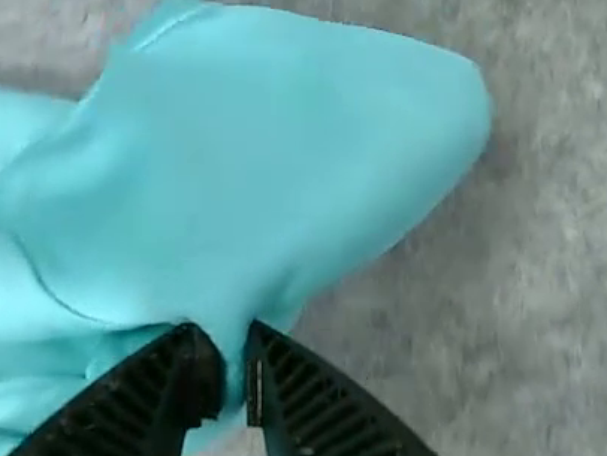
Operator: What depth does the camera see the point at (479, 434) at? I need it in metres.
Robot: 0.274
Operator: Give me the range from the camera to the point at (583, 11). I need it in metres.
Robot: 0.262
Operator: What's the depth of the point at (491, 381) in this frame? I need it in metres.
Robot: 0.272
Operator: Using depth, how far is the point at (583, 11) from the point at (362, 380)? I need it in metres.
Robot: 0.161
